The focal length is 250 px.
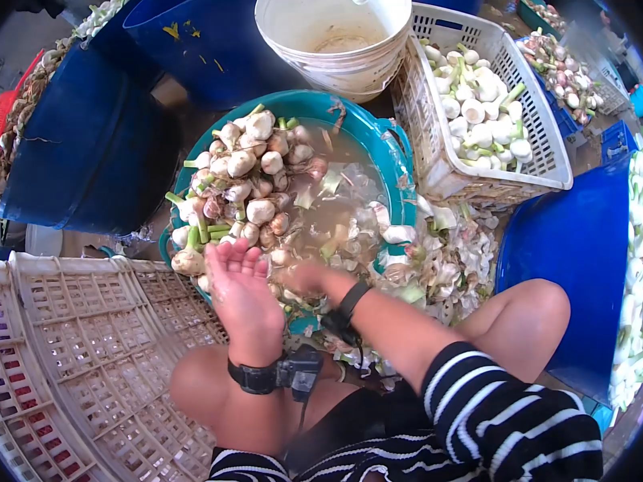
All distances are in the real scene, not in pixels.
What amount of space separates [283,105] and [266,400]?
1.985 feet

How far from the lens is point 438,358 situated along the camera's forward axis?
0.727 ft

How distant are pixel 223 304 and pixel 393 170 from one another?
43.5cm

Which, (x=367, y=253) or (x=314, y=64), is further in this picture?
(x=367, y=253)

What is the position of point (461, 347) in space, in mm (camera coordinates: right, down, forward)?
(151, 113, 215)

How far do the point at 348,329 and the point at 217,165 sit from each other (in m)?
0.39

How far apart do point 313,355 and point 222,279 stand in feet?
0.39

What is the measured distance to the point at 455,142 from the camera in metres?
0.54

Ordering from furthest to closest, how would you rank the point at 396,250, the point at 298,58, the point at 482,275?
the point at 482,275
the point at 396,250
the point at 298,58

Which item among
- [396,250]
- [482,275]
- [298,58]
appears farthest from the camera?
[482,275]

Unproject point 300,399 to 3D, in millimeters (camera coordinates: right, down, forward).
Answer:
(-22, 180, 238)

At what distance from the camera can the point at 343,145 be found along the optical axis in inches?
22.55

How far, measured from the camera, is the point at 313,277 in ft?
1.30

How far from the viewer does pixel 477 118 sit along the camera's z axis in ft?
1.53

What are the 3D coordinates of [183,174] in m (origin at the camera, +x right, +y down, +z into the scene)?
(-0.338, -0.167, 0.527)

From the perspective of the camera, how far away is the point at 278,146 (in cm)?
48.1

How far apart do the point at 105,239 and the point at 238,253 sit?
0.92 meters

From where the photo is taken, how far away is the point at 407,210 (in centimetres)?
47.9

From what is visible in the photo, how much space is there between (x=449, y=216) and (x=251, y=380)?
534 millimetres

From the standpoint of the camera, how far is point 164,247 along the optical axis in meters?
0.48

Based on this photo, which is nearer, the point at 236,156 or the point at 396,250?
the point at 236,156

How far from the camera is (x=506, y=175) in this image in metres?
0.34
